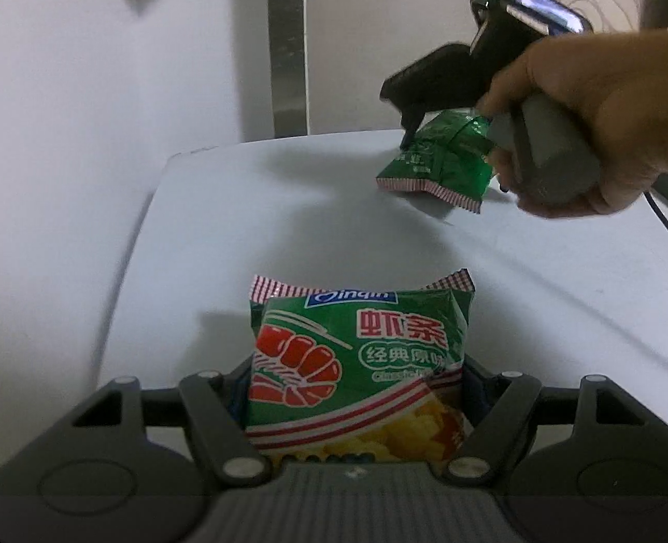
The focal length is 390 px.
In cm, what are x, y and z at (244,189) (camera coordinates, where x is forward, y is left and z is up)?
(38.2, 9.2, 8.3)

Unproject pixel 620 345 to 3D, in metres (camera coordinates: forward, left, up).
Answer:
(0.209, -0.197, -0.053)

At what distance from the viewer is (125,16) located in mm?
387

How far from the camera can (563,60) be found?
4.90 inches

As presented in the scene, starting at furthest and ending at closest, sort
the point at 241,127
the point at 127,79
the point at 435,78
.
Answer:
the point at 241,127, the point at 127,79, the point at 435,78

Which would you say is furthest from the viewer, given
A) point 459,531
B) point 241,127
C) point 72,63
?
point 241,127

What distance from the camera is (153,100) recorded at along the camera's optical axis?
0.53 metres

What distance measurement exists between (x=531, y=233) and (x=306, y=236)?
20.0 cm

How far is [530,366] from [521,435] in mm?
160

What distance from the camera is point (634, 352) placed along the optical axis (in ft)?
0.66

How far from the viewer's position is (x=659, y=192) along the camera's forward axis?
1.284ft

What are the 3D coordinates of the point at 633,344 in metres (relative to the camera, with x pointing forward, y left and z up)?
(0.208, -0.209, -0.053)

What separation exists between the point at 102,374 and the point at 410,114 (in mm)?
289

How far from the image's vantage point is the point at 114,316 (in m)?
0.25

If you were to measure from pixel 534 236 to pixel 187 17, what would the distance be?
565 mm

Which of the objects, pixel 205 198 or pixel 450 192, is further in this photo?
pixel 205 198

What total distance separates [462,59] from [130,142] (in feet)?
1.43

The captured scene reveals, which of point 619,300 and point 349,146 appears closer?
point 619,300

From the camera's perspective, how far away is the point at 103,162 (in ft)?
1.25

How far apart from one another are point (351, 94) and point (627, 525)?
1.990 feet

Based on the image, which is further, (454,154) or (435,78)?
(454,154)

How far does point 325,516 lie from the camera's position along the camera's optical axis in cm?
5.1

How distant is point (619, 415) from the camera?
0.07 metres
